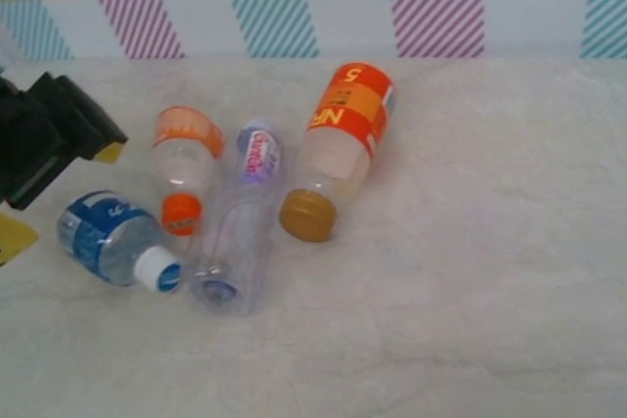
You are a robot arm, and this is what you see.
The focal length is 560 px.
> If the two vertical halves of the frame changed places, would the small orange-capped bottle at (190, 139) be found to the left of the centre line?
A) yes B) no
B
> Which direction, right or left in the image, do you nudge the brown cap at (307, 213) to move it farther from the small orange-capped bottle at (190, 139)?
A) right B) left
A
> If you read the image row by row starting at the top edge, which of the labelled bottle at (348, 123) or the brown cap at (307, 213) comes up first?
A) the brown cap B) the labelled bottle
B
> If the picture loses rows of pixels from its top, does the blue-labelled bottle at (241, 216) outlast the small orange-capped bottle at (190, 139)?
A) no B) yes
B
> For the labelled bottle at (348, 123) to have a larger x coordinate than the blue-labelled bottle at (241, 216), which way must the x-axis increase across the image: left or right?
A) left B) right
B
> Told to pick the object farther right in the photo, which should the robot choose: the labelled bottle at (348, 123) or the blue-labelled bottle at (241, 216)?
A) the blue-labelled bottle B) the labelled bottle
B
